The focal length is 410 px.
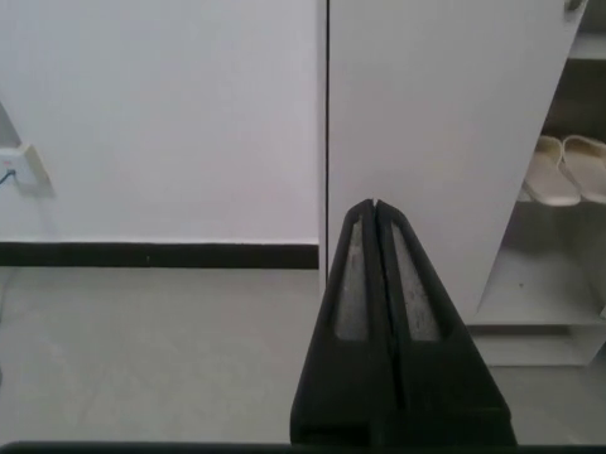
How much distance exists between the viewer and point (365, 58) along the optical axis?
38.3 cm

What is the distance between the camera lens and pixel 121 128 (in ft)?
2.431

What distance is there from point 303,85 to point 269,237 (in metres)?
0.330

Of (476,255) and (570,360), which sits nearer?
(476,255)

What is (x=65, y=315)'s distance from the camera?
85.7cm

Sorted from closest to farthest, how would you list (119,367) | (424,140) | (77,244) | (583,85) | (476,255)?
(424,140) < (476,255) < (583,85) < (119,367) < (77,244)

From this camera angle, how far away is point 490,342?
2.410 ft

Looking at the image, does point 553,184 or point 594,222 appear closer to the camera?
point 553,184

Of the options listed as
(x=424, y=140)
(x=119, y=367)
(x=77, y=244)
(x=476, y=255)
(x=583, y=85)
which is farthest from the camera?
(x=77, y=244)

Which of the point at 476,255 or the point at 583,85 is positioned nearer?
the point at 476,255

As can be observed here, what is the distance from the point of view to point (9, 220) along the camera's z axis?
34.77 inches

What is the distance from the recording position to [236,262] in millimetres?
912

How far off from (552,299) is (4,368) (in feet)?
3.143

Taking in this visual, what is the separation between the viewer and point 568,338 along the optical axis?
731mm

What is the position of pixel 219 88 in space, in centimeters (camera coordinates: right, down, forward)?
(-13.2, -22.1, 68.5)

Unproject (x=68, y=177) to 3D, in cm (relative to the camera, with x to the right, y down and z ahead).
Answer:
(-42.9, -9.2, 81.0)

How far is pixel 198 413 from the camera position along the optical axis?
0.689 meters

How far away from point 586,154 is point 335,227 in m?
0.411

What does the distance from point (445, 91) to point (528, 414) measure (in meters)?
0.567

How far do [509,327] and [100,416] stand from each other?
727mm

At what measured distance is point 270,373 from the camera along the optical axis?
2.412ft

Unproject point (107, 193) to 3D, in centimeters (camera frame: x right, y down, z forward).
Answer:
(-36.7, -6.3, 82.8)

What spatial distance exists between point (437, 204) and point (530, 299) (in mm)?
318
